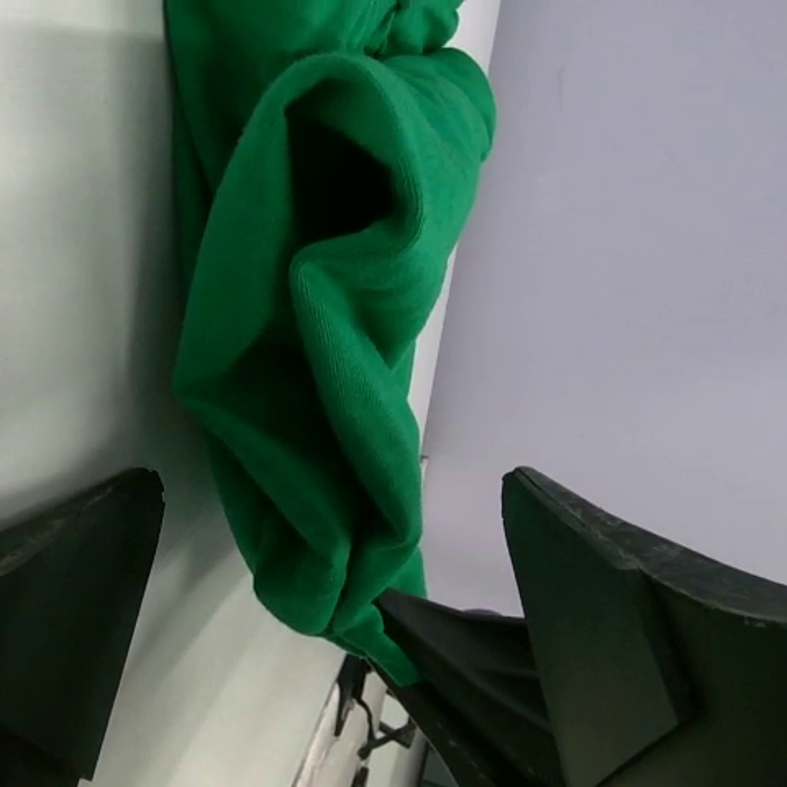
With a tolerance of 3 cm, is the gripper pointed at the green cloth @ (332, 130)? no
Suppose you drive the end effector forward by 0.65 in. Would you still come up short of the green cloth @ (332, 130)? yes
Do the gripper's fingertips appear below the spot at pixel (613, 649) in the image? no
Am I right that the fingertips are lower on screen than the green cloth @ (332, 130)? yes
